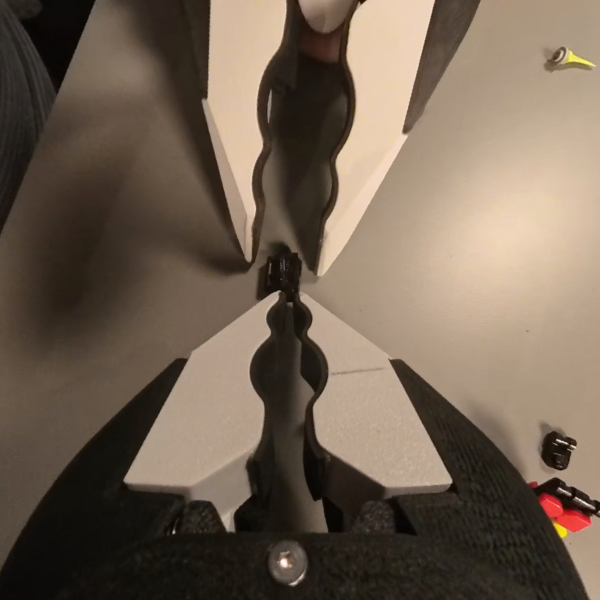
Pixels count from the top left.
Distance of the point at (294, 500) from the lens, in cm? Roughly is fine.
Around 13 cm.
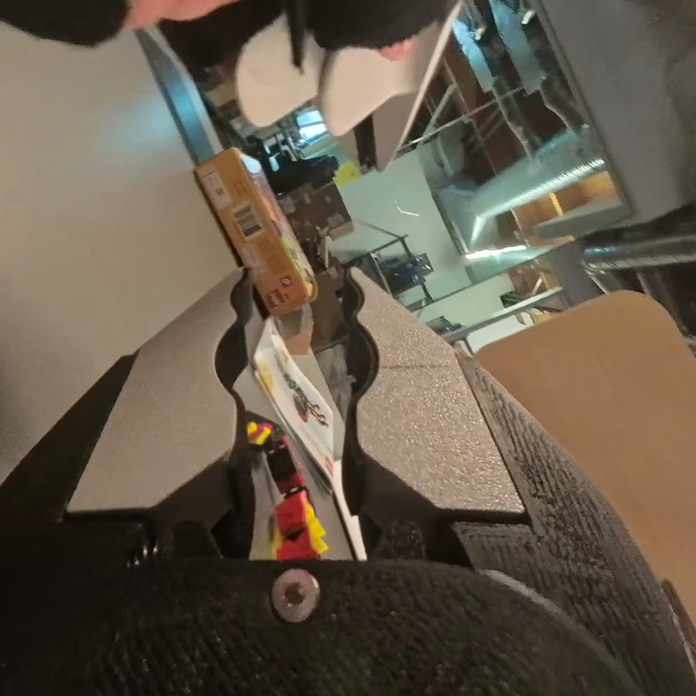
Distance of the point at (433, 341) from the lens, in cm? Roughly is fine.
Around 10 cm.
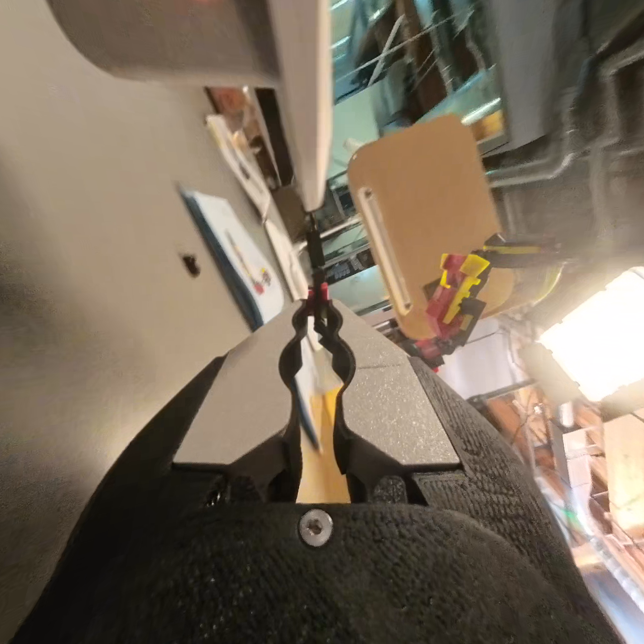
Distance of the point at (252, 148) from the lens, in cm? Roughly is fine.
Around 49 cm.
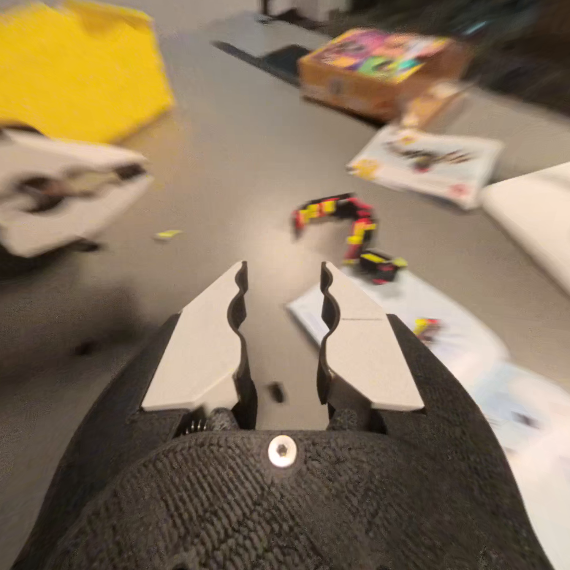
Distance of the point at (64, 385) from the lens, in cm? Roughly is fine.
Around 19 cm.
